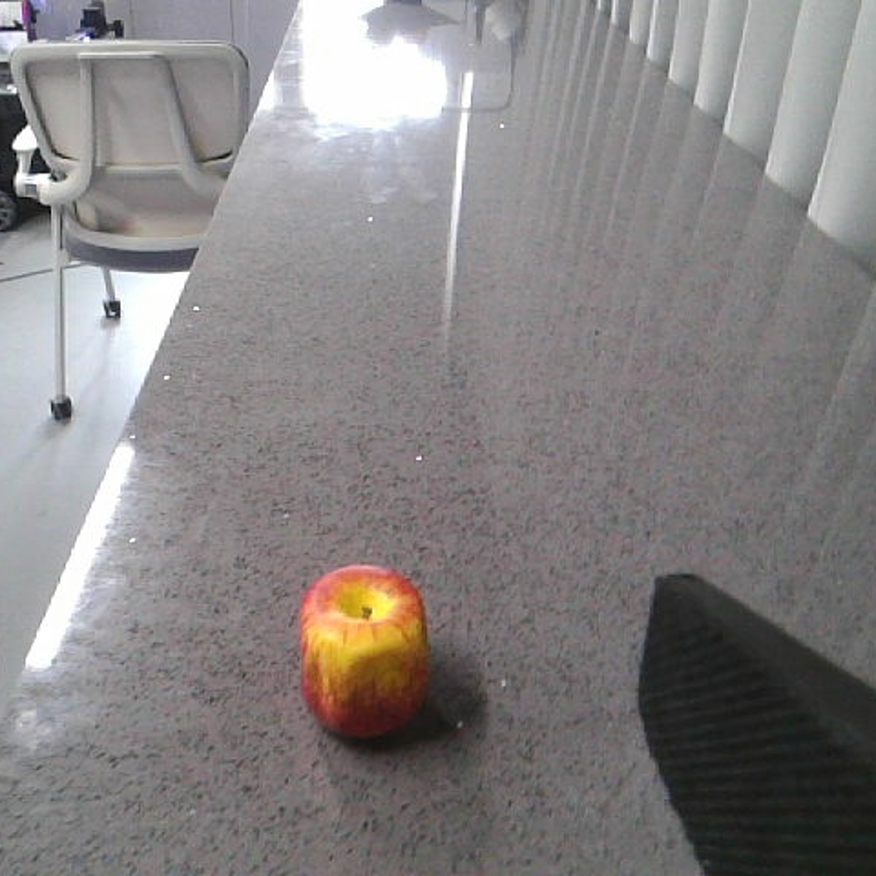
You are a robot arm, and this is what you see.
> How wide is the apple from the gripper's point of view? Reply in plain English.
Something like 59mm.
